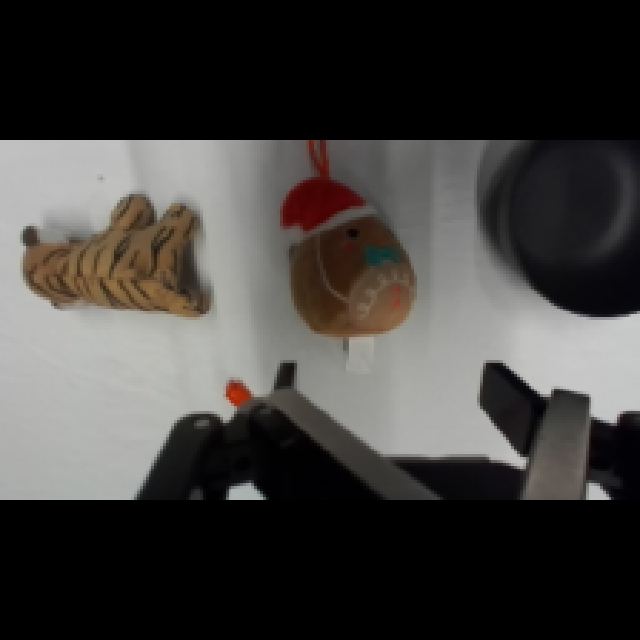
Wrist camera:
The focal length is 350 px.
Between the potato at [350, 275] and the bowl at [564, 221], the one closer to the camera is the potato.
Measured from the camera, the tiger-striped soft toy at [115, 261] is 9.6 inches away.
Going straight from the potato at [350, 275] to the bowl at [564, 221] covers 8.9 inches.
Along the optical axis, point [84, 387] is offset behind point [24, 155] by 2.4 inches.
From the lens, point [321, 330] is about 10.7 inches away.
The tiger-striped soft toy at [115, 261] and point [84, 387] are 6.9 inches apart.
